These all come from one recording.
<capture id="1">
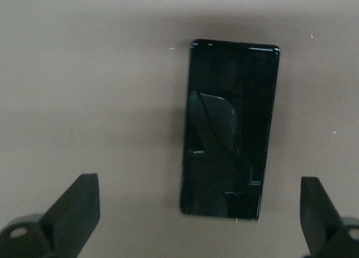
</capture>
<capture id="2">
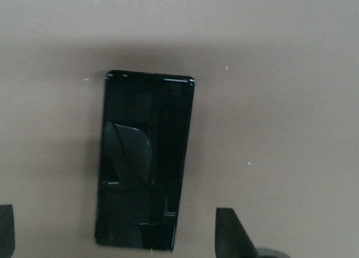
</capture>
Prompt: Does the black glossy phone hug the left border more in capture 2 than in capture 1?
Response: yes

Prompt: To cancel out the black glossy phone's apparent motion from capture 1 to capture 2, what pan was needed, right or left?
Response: left

